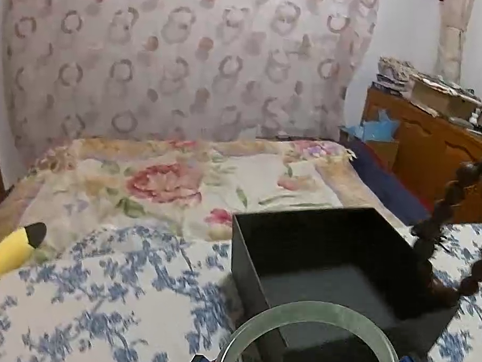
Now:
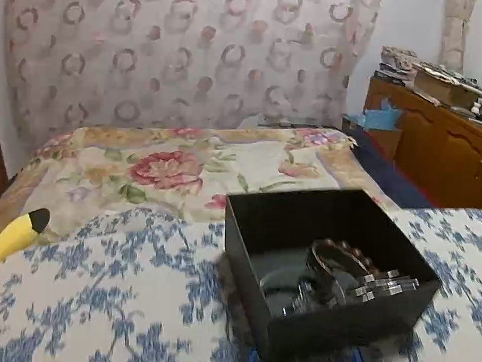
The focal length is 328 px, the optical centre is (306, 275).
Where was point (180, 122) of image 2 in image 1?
[178, 134]
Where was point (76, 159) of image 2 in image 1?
[73, 171]
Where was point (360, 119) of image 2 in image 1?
[357, 131]
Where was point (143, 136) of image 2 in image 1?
[141, 148]
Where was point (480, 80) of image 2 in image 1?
[477, 90]
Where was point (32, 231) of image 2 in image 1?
[28, 246]
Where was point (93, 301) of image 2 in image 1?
[93, 327]
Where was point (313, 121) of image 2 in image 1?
[311, 133]
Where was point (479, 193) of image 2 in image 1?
[478, 204]
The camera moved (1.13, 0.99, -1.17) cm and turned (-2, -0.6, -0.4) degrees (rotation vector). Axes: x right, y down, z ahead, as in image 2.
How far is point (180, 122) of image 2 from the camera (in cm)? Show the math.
Same point in image 1: (178, 134)
Lens distortion: too large to triangulate
Depth by eye ≈ 176.1 cm
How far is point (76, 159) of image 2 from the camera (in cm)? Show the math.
Same point in image 1: (73, 171)
Lens distortion: too large to triangulate
Depth by eye ≈ 86.9 cm
